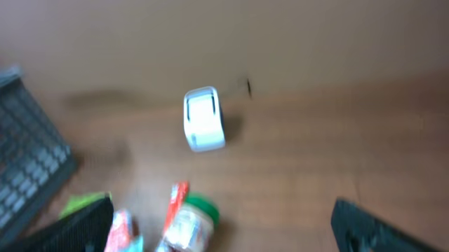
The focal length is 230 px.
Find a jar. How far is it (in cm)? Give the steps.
Pixel: (187, 234)
Edge pixels: (176, 215), (211, 235)
Size in pixels = sqrt((211 - 176)^2 + (235 - 215)^2) = 40 px
Actual size: about 6.2 cm
Distance = focal length * actual size / size in pixels = 230 * 6.2 / 40 = 35.6 cm
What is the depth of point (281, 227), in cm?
36.7
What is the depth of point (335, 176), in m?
0.41
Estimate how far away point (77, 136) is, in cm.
80.5
